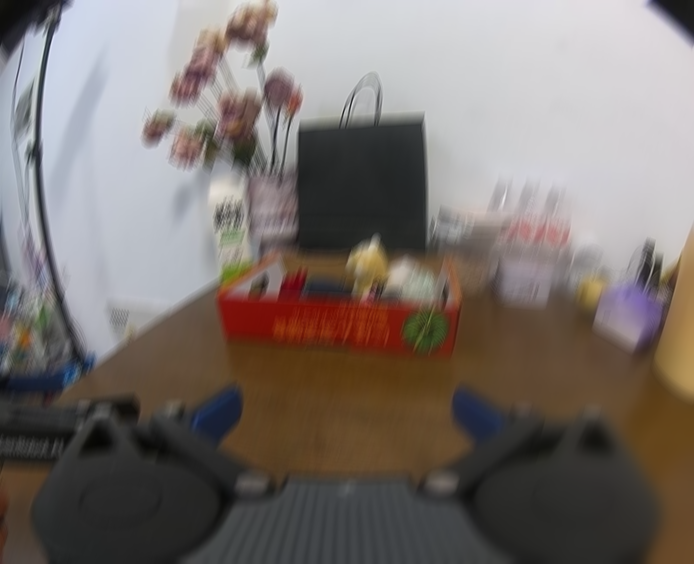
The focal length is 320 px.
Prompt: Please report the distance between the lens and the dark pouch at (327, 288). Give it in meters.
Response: That's 0.489 m.

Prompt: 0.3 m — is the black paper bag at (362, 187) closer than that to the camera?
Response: No.

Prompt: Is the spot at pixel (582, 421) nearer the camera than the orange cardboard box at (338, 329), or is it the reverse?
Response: The spot at pixel (582, 421) is closest.

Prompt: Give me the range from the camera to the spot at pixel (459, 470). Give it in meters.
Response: It's about 0.060 m away.

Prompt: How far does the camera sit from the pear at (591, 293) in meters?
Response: The depth is 0.456 m.

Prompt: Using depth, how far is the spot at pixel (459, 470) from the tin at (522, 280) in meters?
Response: About 0.558 m apart.

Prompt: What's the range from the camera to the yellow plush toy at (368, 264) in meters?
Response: The yellow plush toy at (368, 264) sits about 0.489 m away.

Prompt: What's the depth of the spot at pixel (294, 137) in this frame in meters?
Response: 0.654 m, roughly.

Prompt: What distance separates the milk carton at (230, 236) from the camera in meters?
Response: 0.619 m, roughly.

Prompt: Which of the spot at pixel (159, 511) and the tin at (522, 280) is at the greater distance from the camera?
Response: Probably the tin at (522, 280).

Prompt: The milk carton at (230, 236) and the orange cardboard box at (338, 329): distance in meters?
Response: My estimate is 0.359 m.

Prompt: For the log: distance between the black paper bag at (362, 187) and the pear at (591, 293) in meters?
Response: Roughly 0.466 m in a straight line.

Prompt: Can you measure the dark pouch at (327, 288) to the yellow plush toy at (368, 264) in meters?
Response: Around 0.072 m, point to point.

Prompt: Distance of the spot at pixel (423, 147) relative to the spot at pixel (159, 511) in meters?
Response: Around 0.573 m.

